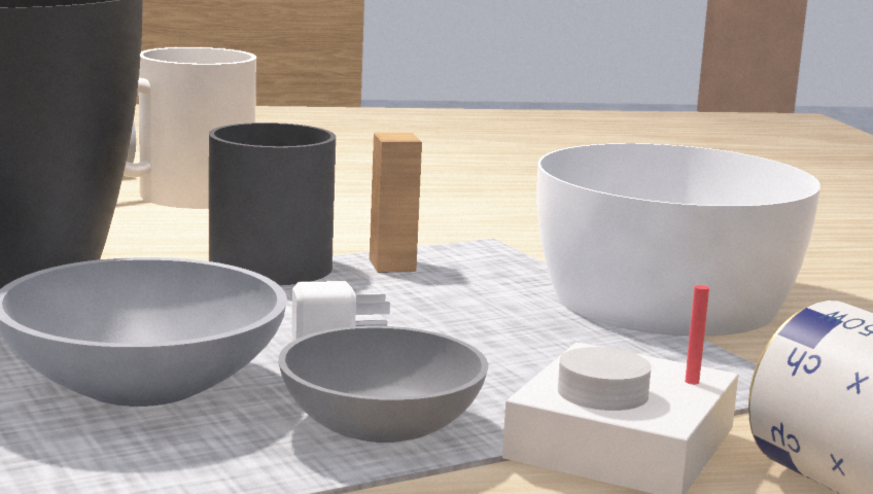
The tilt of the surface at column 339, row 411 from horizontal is 67°.
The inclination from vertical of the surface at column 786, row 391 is 14°.
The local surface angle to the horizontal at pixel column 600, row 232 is 85°.
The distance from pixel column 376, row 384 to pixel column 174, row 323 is 0.114 meters.
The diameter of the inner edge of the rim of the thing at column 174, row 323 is 0.123 meters.
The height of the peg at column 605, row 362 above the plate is 0.014 meters.
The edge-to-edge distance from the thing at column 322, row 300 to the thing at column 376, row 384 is 0.048 meters.
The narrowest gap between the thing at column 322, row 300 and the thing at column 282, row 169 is 0.089 meters.
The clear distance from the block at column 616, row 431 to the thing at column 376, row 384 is 0.015 meters.
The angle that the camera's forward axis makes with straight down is 74°.
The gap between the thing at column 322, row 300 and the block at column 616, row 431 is 0.105 meters.
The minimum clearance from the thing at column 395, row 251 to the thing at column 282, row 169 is 0.025 meters.
